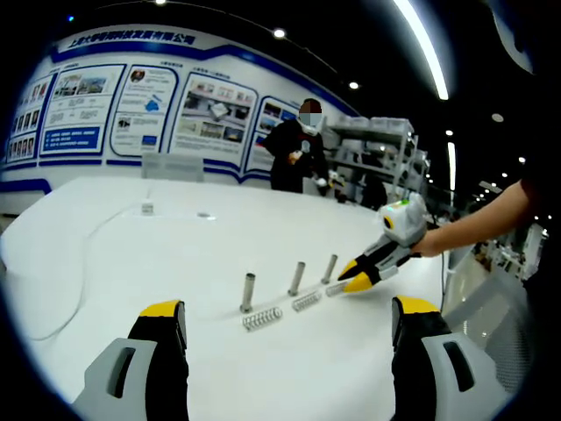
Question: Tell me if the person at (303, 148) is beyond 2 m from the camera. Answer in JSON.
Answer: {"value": false}

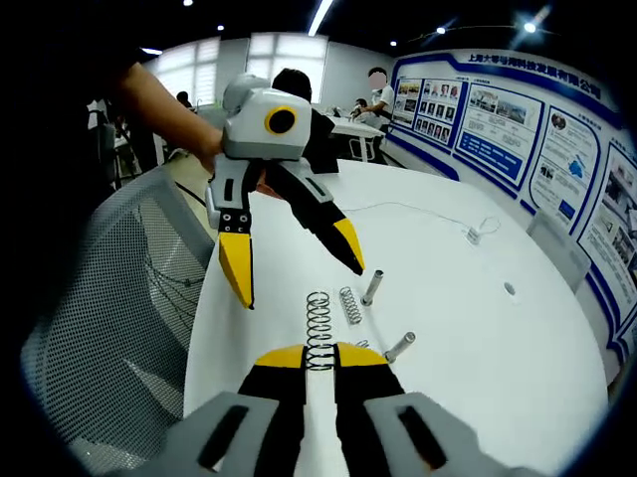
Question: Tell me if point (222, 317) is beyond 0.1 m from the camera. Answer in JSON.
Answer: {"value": true}

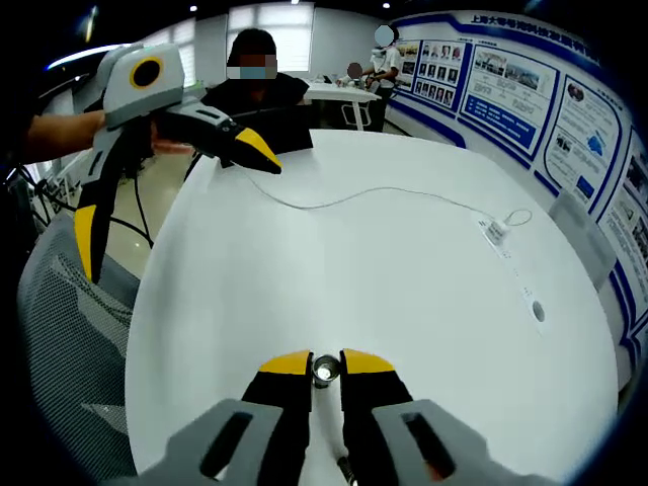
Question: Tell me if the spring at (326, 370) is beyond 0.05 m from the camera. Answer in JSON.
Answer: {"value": true}

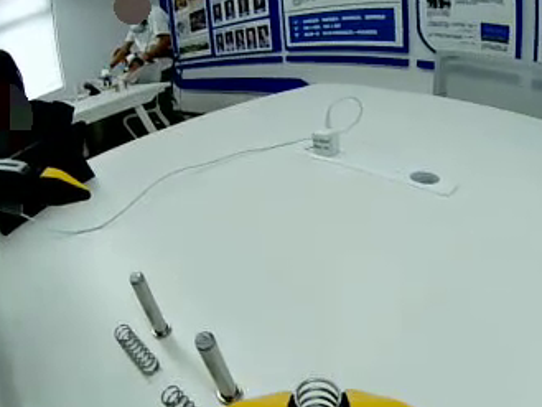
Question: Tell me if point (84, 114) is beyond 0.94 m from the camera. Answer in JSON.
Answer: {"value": true}

